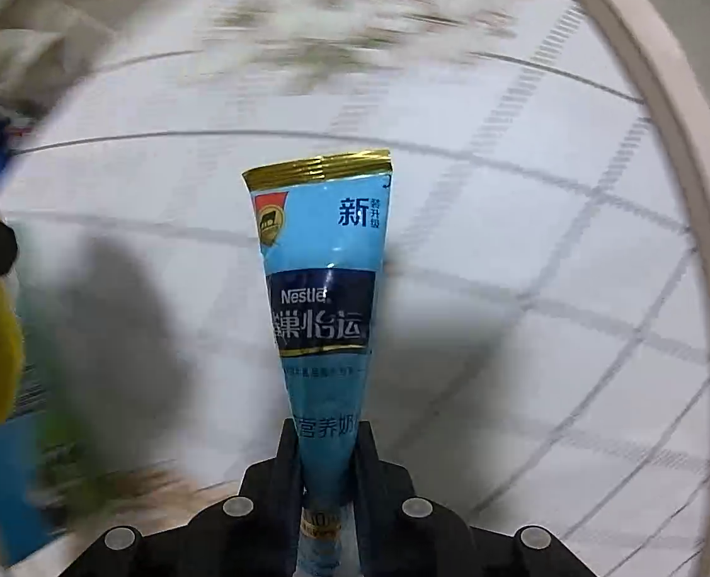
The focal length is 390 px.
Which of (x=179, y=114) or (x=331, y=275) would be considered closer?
(x=331, y=275)

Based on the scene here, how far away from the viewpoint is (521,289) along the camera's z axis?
16.6 centimetres

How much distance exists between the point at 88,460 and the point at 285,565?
10.83 inches

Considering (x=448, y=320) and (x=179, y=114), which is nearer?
(x=448, y=320)

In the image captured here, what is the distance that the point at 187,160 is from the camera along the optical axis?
0.200 metres

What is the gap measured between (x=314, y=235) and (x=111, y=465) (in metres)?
0.278

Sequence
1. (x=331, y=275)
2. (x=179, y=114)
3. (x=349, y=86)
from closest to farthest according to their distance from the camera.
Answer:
1. (x=331, y=275)
2. (x=349, y=86)
3. (x=179, y=114)

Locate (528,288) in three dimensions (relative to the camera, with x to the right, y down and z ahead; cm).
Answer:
(7.9, -0.1, 16.5)

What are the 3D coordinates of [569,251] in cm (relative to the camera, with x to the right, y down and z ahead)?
(9.9, -1.9, 16.0)

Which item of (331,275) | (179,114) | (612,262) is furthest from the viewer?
(179,114)

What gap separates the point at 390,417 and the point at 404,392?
0.049 feet

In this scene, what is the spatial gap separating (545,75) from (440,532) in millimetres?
195

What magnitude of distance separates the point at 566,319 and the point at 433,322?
6.5cm

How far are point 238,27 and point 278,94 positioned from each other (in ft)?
0.201

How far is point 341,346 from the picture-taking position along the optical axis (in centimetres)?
8.4

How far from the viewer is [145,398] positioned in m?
0.219

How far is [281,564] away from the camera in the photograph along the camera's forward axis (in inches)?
2.18

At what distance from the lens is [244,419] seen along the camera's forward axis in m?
0.203

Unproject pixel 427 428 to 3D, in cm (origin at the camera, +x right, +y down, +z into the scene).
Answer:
(3.6, 6.8, 18.0)

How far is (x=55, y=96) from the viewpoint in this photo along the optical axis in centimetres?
55.0

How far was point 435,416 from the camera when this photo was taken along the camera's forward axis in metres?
0.179

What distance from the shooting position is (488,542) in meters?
0.062

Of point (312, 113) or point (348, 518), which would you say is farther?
point (312, 113)
